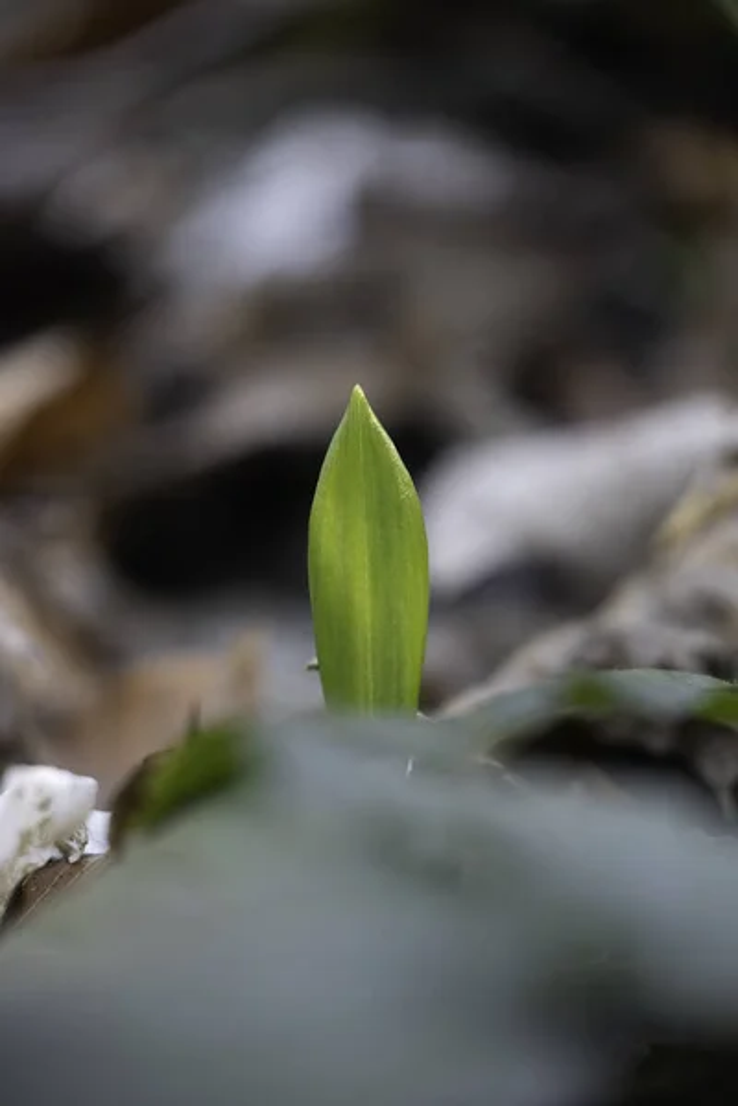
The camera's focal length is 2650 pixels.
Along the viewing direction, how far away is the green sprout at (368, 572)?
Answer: The green sprout at (368, 572) sits about 35.1 centimetres away.
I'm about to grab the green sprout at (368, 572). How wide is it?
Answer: That'd be about 1.6 centimetres.
